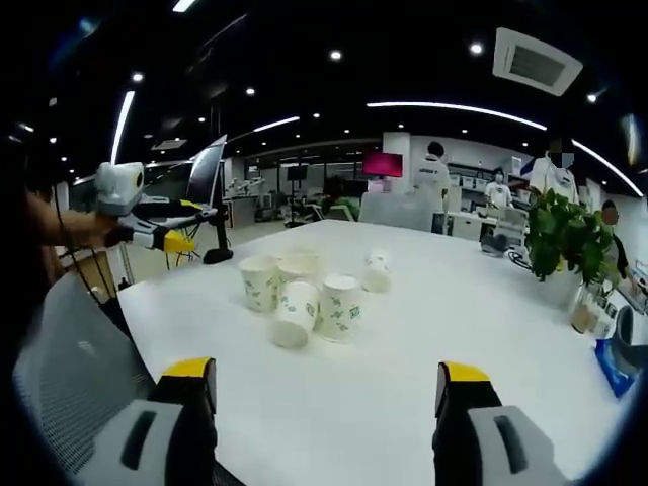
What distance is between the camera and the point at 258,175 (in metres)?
4.950

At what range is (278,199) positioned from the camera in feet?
15.601

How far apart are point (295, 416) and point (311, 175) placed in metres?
5.136

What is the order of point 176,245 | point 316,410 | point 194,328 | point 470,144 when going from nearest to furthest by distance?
point 316,410 < point 176,245 < point 194,328 < point 470,144

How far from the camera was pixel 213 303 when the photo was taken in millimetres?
326

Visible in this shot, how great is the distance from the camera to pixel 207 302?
1.071 feet

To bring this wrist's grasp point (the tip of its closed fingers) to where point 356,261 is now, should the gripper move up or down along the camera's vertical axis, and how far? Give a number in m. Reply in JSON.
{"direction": "up", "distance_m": 0.033}

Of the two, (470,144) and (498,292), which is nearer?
(498,292)

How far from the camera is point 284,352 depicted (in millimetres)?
241

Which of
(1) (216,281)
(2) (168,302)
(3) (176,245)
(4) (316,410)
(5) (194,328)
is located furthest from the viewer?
(1) (216,281)

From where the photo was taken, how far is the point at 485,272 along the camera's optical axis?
0.422 m

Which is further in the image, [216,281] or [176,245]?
[216,281]

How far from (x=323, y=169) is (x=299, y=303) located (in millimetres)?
4975

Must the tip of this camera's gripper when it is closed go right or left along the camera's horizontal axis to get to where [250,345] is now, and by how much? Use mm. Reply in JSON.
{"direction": "left", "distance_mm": 107}

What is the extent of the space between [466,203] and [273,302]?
4561 mm

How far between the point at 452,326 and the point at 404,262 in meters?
0.232

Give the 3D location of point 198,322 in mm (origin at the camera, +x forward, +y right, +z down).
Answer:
(277, -195, 109)

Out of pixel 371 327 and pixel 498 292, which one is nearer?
pixel 371 327

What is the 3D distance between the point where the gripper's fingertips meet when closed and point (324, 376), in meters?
0.116

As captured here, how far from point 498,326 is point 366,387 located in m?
0.250

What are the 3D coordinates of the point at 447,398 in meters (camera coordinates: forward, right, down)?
(0.061, 0.050, 0.060)

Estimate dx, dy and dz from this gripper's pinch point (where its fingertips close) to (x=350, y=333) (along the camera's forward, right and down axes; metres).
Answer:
(0.146, 0.025, 0.055)

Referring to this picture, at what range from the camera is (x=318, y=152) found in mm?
4705

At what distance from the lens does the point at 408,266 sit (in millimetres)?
466

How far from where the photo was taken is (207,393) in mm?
62

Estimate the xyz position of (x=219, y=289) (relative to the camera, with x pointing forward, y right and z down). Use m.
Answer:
(0.370, -0.201, 0.071)

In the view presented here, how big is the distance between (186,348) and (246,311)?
0.116 metres
